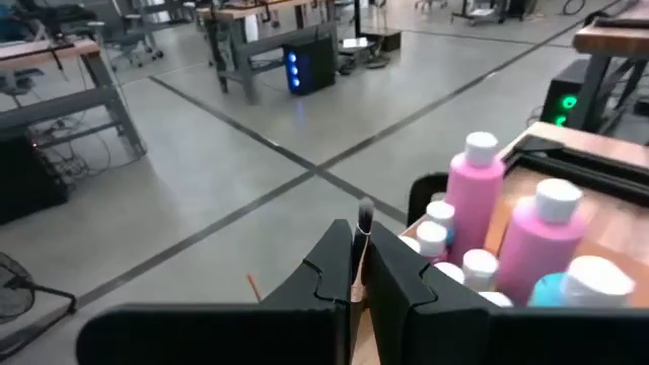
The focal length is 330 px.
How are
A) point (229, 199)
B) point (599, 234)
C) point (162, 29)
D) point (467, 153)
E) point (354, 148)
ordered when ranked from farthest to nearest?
1. point (162, 29)
2. point (354, 148)
3. point (229, 199)
4. point (599, 234)
5. point (467, 153)

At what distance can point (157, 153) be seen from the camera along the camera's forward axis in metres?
2.548

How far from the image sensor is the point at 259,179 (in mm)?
2114

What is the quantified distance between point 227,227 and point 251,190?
13.11 inches

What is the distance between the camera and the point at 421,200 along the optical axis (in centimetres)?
48.1

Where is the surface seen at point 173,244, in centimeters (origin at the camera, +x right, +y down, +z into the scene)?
(-79.1, 30.9, 169.6)

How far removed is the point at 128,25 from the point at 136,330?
589.4 cm

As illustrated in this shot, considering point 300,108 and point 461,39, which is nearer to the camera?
point 300,108

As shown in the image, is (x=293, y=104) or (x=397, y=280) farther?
(x=293, y=104)

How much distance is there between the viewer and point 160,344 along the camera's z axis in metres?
0.036

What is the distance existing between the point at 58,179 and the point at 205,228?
1.126 m

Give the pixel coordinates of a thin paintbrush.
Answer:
(364,215)

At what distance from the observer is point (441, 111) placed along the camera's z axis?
8.798 ft

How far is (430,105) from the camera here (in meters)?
2.774

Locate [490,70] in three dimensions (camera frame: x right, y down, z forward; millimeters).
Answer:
(1667, -1169, 3320)

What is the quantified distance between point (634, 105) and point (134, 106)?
411.4 cm

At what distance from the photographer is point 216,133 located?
273.9 centimetres

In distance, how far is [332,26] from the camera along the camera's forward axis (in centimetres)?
323.1
